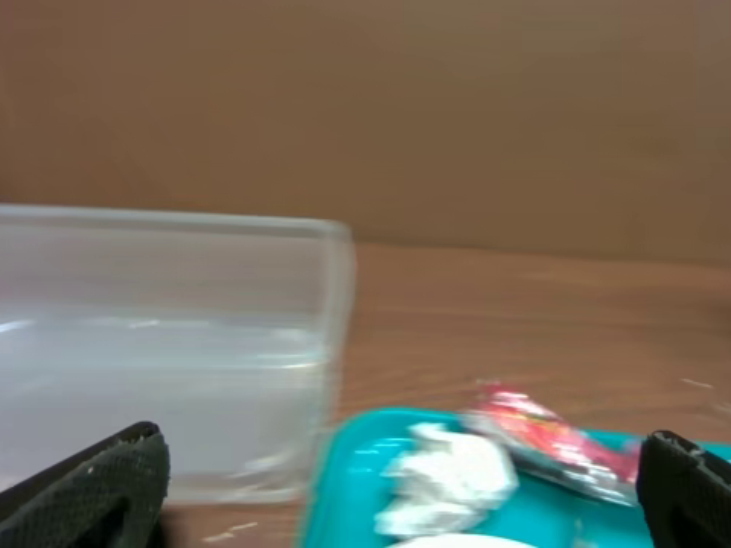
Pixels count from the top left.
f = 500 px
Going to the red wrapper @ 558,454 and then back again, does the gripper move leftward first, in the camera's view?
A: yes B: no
B
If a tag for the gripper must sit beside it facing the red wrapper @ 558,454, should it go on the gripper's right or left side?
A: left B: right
B
